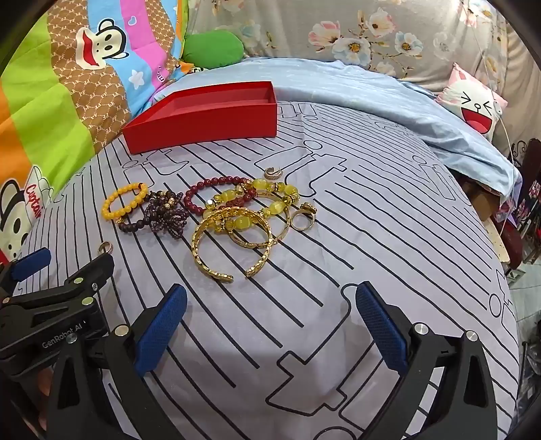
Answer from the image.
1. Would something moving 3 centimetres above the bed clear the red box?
No
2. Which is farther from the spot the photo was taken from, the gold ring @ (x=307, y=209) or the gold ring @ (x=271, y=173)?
The gold ring @ (x=271, y=173)
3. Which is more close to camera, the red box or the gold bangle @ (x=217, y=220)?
The gold bangle
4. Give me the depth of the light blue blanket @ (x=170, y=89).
47.5 centimetres
